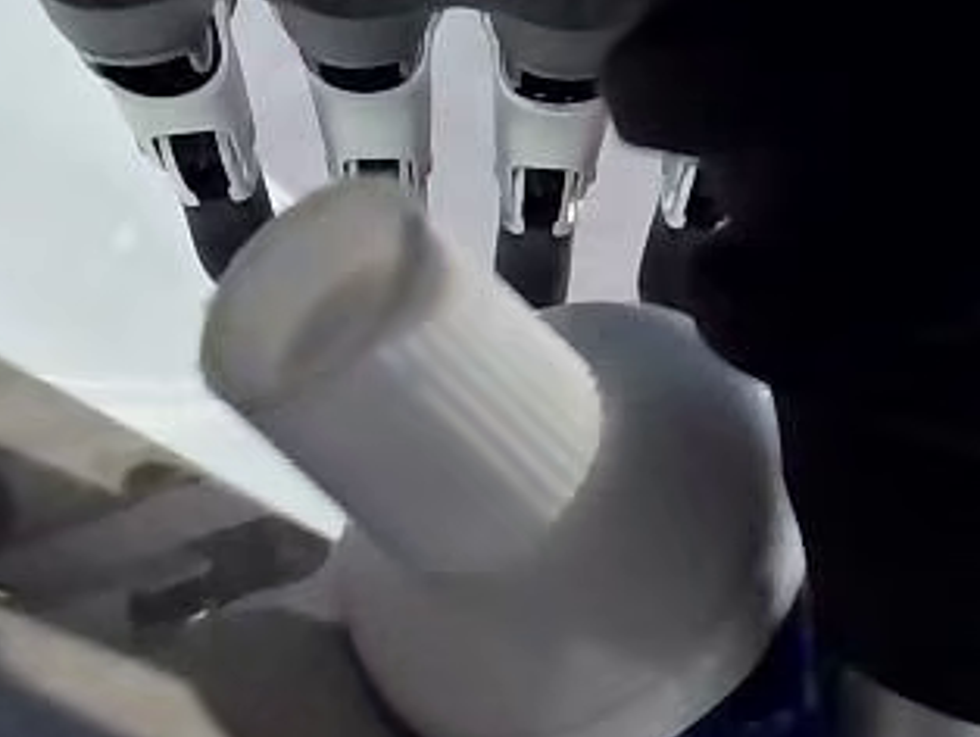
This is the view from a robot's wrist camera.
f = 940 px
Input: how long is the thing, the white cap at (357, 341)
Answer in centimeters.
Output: 3.6
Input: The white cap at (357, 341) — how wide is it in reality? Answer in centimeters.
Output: 2.3
